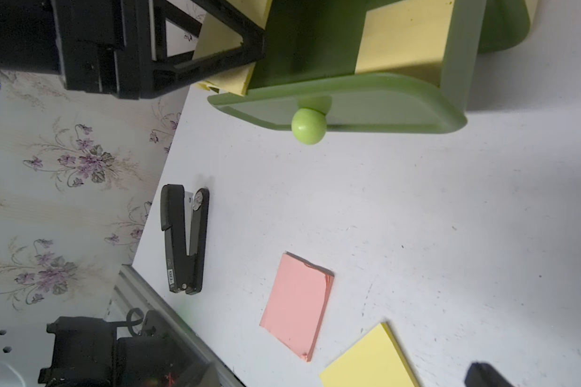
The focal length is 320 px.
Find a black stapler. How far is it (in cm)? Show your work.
Pixel: (185, 264)
Edges: (177, 292), (185, 192)
Apparent size = √((185 − 177)² + (292 − 192)²) = 100 px
True size ≈ 13.4 cm
Distance = focal length × true size / apparent size = 320 × 13.4 / 100 = 42.9 cm
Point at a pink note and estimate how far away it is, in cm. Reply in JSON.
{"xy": [294, 310], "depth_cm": 31.3}
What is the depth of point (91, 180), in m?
0.61
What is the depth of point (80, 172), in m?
0.60
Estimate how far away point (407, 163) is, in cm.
27.4
